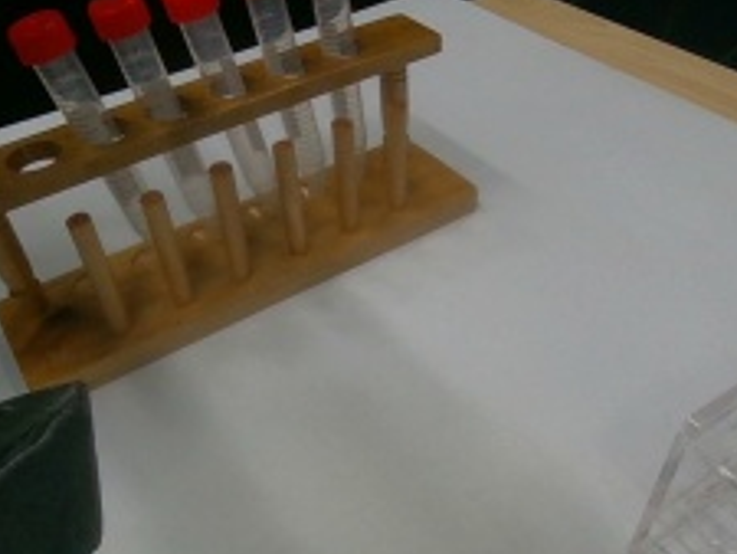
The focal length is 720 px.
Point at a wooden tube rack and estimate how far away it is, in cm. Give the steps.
Pixel: (90, 322)
Opposite edges: (0, 281), (410, 144)
Apparent size = √((410 − 0)² + (281 − 144)²) = 432 px
Real size ≈ 19.6 cm
Distance from the camera = focal length × real size / apparent size = 720 × 19.6 / 432 = 32.7 cm
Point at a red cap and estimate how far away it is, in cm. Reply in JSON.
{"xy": [44, 37], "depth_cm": 25.7}
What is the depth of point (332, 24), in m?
0.321
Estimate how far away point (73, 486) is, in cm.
7.8
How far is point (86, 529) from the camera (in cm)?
8.2
